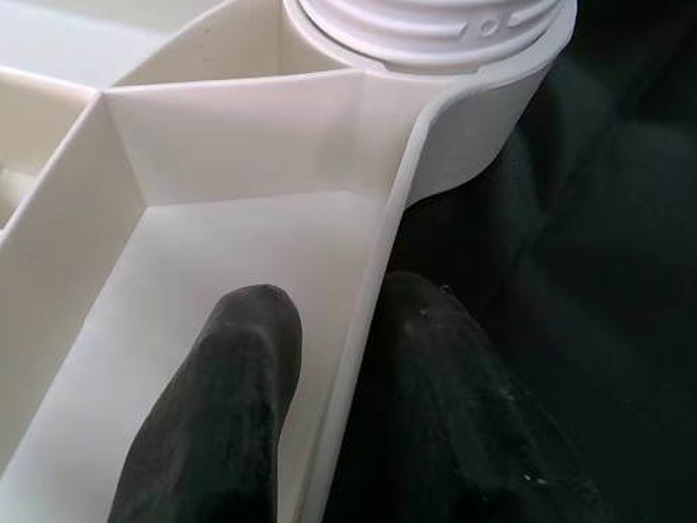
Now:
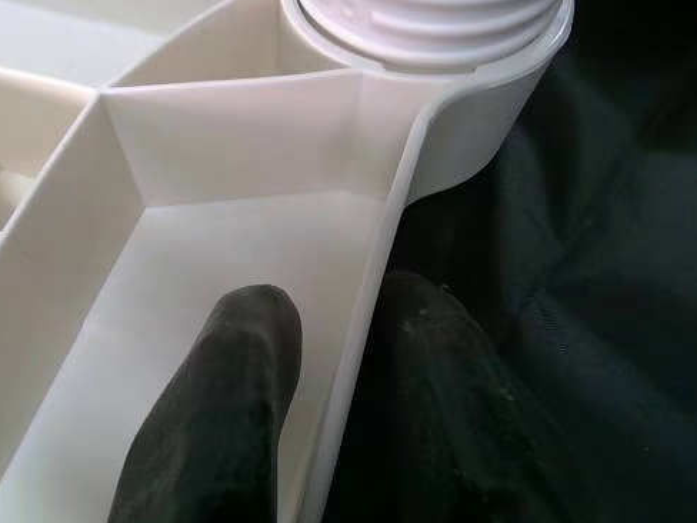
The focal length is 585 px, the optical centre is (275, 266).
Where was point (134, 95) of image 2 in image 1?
[136, 94]
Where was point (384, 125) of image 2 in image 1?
[388, 127]
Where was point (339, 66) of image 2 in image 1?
[340, 66]
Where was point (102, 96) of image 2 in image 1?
[103, 95]
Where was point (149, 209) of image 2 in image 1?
[150, 208]
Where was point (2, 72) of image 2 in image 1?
[8, 74]
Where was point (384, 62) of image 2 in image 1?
[387, 62]
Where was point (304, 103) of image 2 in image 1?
[309, 106]
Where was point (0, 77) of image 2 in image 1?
[7, 79]
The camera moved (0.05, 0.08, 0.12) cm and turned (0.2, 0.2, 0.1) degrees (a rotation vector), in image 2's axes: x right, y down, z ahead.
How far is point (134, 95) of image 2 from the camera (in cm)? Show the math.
In image 1: (136, 94)
Lens distortion: small
Corrected for the turn = (136, 94) rotated by (-0.2, -0.2, -0.1) degrees = (134, 96)
Parallax in y = 96 - 95 = 1 px, too small to triangulate
Depth: about 12.0 cm
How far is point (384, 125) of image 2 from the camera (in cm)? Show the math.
In image 1: (388, 127)
Lens distortion: small
Corrected for the turn = (388, 127) rotated by (-0.2, -0.2, -0.1) degrees = (386, 129)
Parallax in y = 129 - 125 = 4 px, too small to triangulate
Depth: about 12.5 cm
